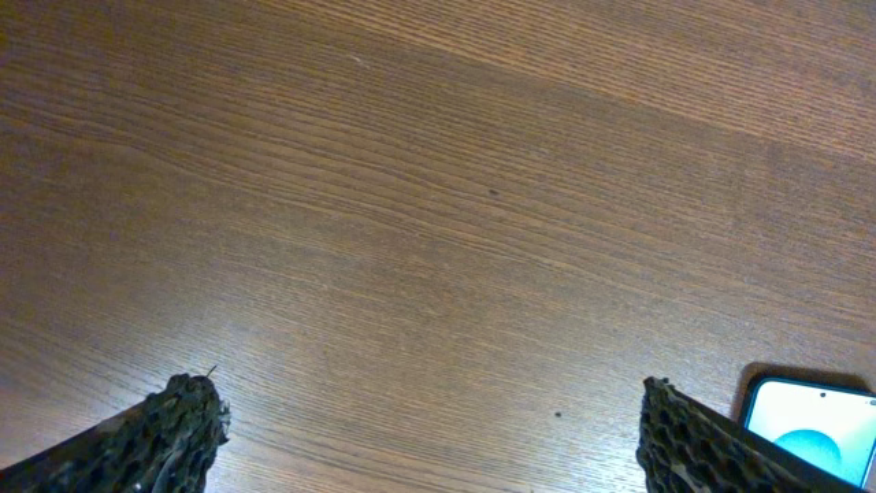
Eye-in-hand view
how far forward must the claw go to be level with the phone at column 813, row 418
124 millimeters.
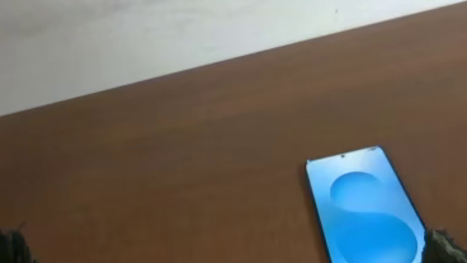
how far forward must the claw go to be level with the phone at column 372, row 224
179 millimeters.
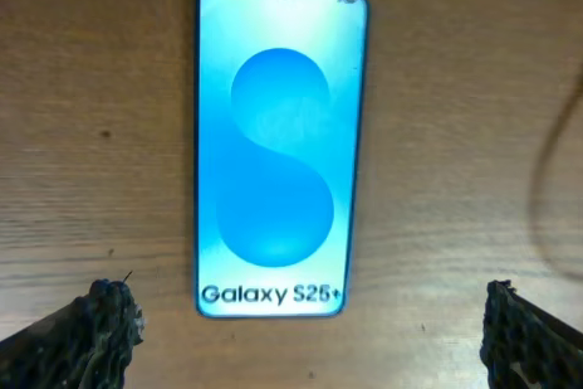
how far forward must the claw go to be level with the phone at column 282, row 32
117 millimeters.
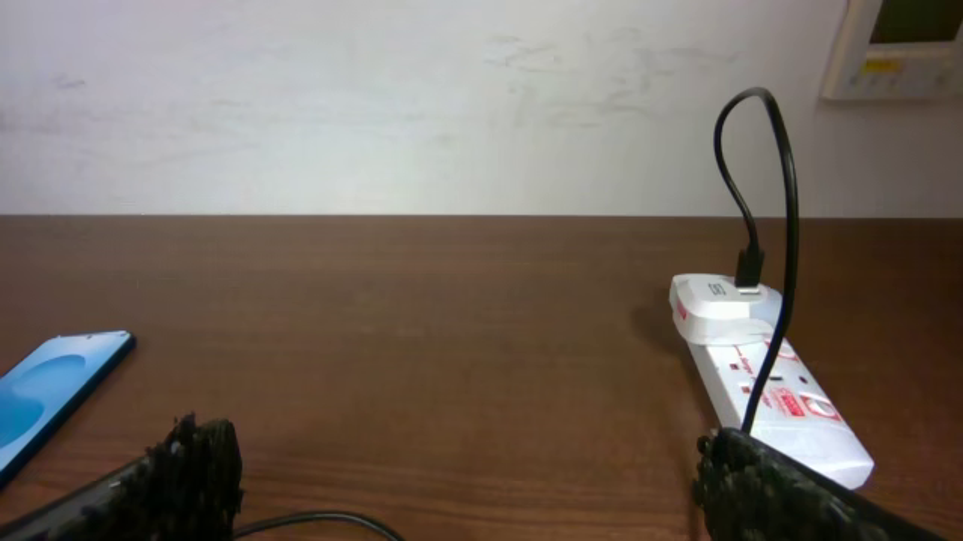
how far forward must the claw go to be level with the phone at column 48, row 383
216 millimeters.
